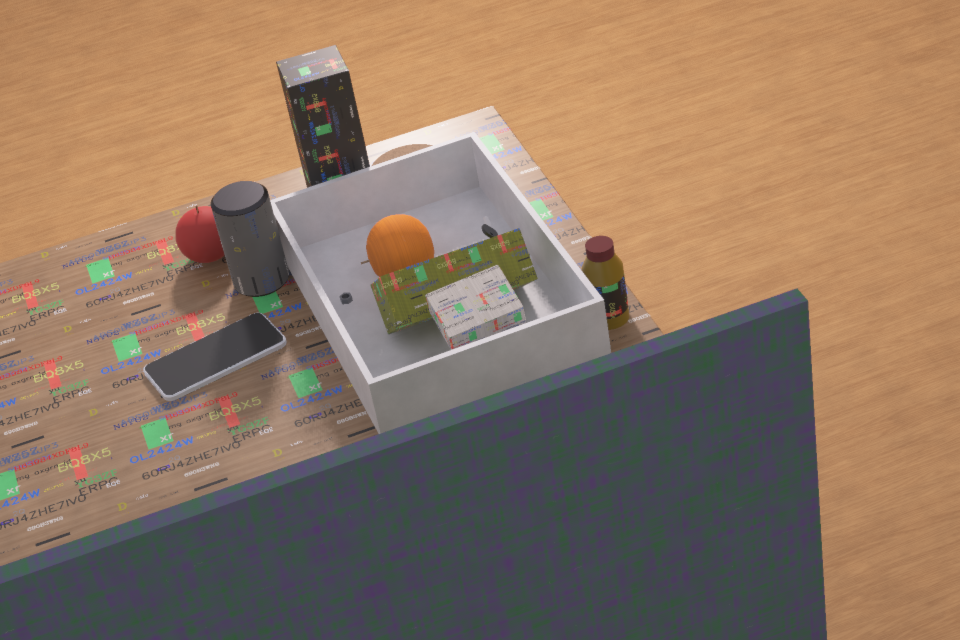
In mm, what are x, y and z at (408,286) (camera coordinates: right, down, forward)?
(-76, -36, 2038)

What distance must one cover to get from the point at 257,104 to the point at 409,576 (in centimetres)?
245.4

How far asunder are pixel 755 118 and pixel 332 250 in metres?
1.593

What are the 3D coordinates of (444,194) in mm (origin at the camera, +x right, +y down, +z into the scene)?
(-43, -150, 2301)

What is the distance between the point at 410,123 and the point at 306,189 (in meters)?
1.612

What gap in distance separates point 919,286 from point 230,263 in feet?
4.662

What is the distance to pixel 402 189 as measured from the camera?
7.465 ft

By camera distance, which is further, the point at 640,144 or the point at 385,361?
the point at 640,144

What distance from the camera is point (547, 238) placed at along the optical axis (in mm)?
2090

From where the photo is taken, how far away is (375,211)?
2.278 m

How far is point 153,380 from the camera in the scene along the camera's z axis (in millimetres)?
2101

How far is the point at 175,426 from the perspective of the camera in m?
2.046

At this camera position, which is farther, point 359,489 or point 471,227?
point 471,227

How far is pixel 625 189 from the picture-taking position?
353.3cm

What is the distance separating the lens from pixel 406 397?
196.0cm

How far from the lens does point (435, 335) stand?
2.098m

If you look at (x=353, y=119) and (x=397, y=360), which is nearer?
(x=397, y=360)

